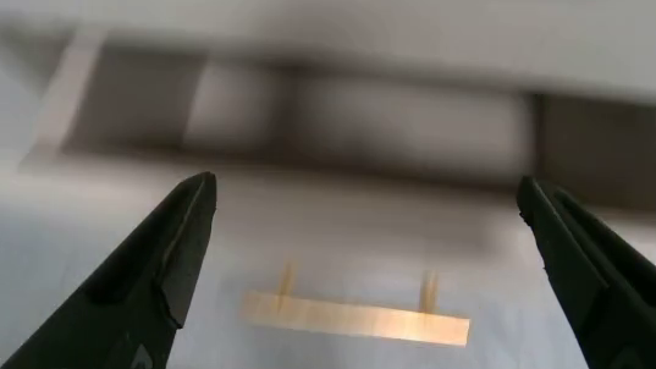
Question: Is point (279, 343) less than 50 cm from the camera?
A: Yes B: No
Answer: B

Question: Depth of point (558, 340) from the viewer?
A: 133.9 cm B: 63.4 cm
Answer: B

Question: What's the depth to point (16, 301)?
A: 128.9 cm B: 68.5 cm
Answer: B

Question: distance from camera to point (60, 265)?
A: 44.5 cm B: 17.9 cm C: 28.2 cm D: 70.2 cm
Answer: D

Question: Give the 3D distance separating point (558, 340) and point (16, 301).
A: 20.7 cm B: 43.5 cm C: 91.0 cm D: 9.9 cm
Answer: C

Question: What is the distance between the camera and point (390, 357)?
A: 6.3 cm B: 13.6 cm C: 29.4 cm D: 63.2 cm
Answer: D

